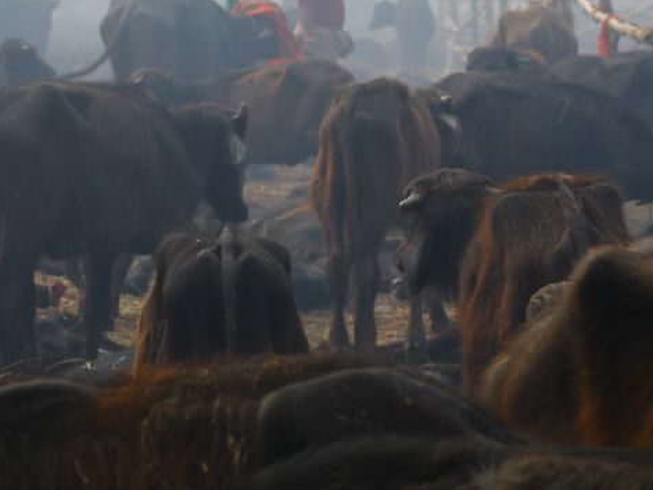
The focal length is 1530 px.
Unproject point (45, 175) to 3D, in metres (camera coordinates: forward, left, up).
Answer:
(8.56, 1.58, 0.39)

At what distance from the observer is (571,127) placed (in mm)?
10547

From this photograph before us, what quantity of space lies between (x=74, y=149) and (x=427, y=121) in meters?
2.26

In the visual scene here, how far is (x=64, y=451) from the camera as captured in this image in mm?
3693

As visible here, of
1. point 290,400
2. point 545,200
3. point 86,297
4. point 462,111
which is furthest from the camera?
point 462,111

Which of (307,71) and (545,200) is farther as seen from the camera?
(307,71)

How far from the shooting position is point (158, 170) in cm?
917

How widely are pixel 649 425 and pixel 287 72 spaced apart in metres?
9.99

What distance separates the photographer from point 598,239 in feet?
21.1

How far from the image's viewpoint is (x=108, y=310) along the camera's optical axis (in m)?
9.05

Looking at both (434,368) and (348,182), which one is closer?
(434,368)

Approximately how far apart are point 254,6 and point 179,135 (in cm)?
760

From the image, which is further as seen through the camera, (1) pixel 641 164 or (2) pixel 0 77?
(2) pixel 0 77

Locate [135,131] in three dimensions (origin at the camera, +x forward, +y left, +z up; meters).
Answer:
(9.08, 1.14, 0.68)

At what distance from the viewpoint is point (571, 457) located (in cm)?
313

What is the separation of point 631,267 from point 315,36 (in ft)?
49.1

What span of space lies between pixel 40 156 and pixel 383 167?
6.78 feet

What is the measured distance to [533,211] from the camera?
6564 mm

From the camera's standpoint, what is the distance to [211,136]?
9.91 m

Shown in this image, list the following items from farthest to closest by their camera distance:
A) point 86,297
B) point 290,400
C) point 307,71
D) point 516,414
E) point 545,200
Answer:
point 307,71 → point 86,297 → point 545,200 → point 516,414 → point 290,400

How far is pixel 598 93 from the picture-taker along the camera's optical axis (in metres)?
10.8

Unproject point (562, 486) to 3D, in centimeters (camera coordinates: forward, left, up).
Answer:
(301, -46, -47)

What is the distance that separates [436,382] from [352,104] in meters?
5.20
